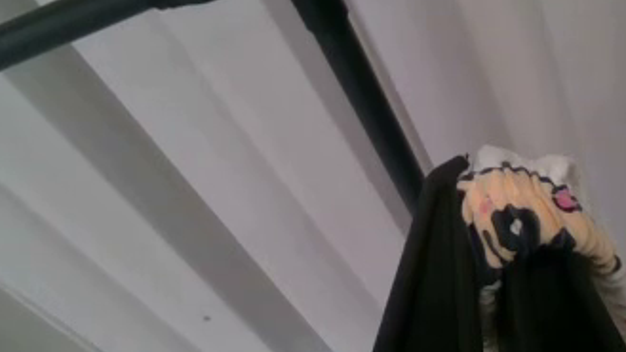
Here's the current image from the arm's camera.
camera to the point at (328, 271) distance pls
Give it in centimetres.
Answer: 110.3 centimetres
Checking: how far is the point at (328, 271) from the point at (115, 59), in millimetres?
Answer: 499 millimetres
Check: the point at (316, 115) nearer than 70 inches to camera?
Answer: yes
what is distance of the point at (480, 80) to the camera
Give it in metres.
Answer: 0.791 metres
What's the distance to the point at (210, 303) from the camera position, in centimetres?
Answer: 118.0 centimetres
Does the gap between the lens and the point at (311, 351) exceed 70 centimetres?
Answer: yes
